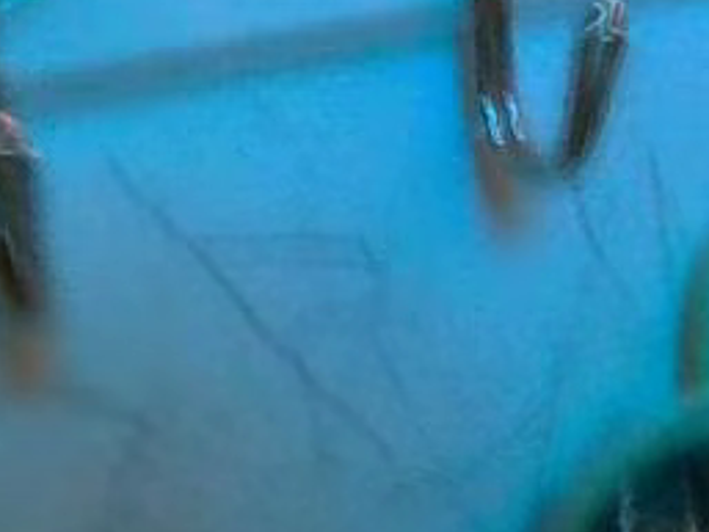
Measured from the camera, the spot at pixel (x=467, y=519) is ten centimetres away.
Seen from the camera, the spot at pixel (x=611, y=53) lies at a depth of ten centimetres.
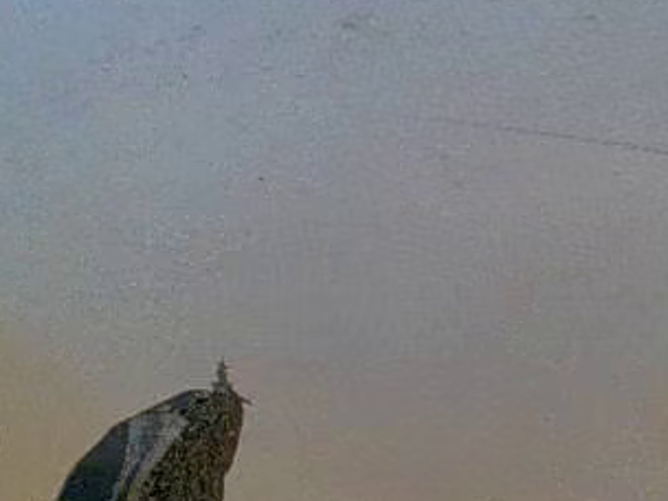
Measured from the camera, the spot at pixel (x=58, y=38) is twenty-one centimetres away.
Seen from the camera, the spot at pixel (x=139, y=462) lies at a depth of nine centimetres.
